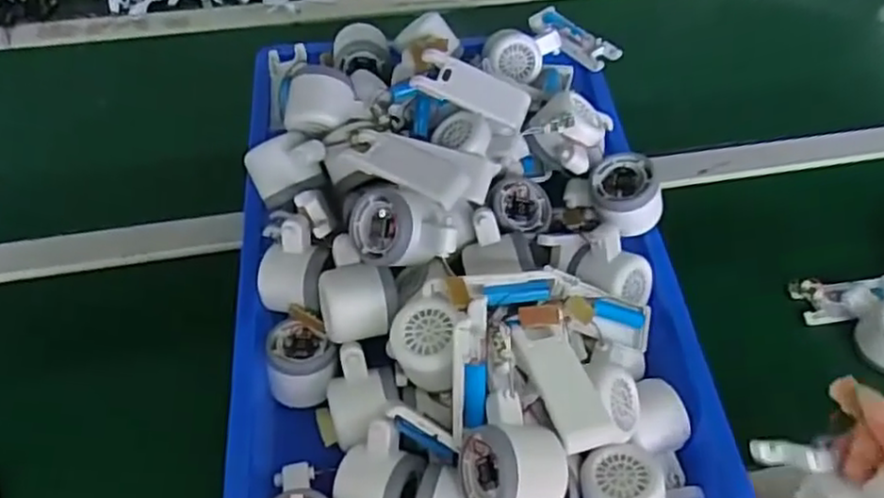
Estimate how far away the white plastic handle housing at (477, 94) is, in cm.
61.7
